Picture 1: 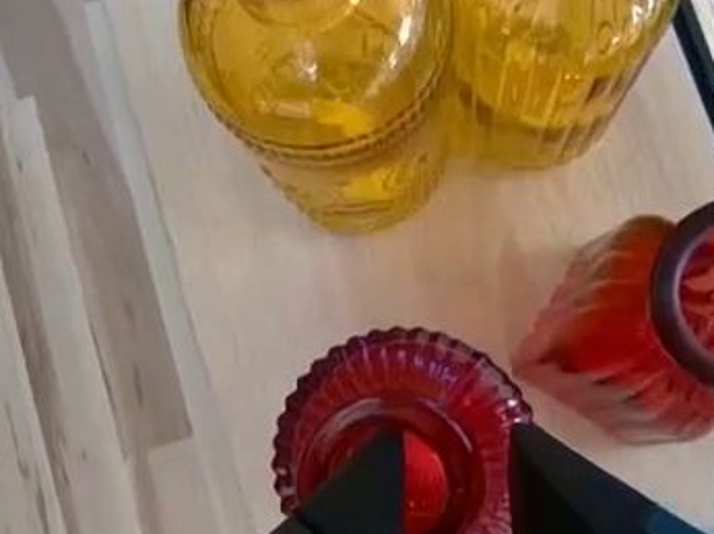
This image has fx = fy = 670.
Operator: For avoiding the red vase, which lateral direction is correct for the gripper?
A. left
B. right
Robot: A
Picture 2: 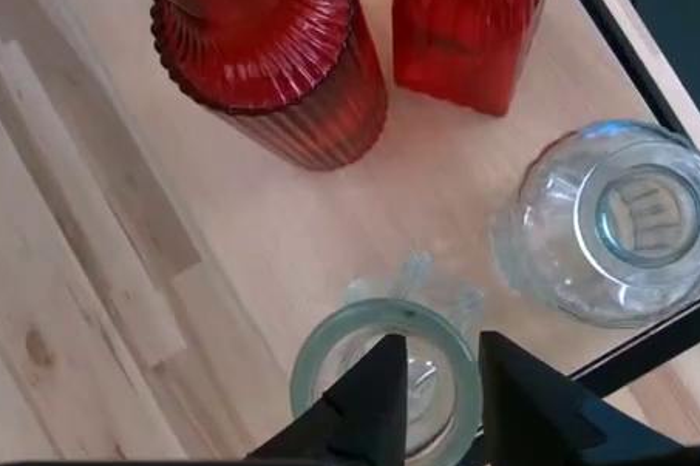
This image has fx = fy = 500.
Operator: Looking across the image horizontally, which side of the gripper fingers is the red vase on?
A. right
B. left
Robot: A
